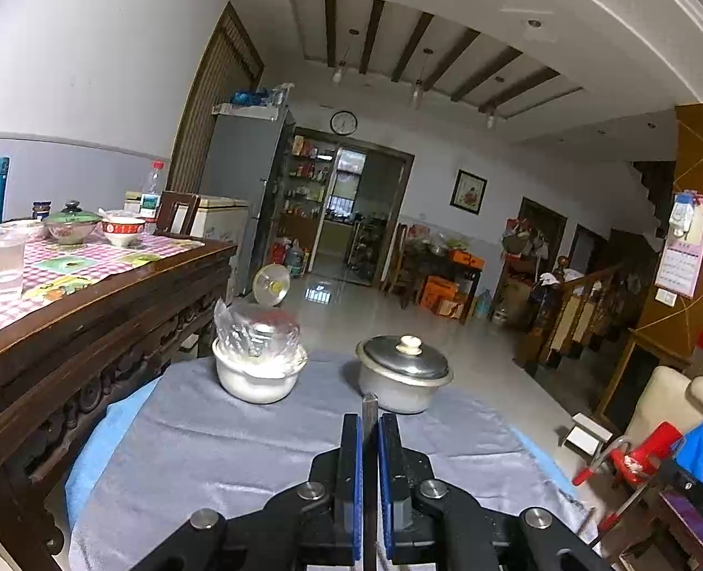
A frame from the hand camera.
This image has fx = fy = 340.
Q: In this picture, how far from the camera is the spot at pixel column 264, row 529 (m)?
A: 0.06
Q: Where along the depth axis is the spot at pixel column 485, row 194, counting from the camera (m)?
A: 4.79
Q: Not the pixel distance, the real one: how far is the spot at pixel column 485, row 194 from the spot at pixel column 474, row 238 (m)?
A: 0.71
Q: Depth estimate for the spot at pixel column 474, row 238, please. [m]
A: 4.91
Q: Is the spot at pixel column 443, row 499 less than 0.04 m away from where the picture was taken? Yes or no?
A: No.
